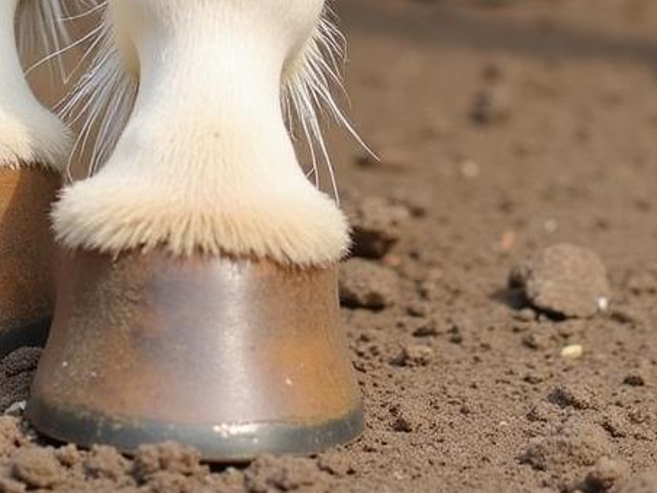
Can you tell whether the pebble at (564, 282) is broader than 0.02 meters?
Yes
